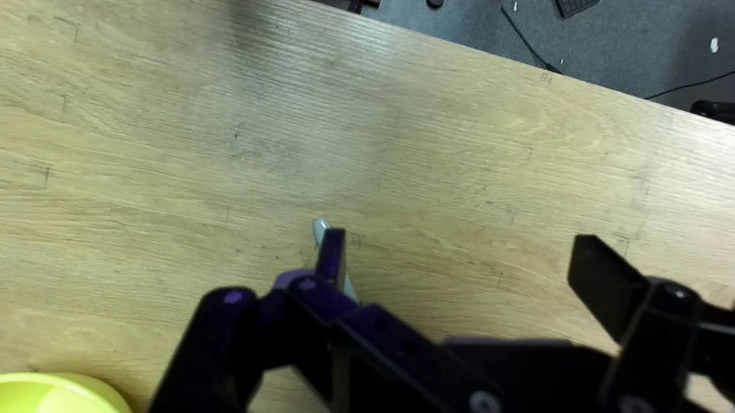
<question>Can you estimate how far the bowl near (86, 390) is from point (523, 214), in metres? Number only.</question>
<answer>0.396</answer>
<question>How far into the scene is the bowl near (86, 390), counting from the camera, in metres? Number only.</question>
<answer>0.316</answer>
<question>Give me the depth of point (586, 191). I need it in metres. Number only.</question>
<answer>0.414</answer>
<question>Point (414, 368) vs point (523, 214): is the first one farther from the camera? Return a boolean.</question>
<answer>false</answer>
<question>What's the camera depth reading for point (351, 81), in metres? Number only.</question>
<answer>0.380</answer>
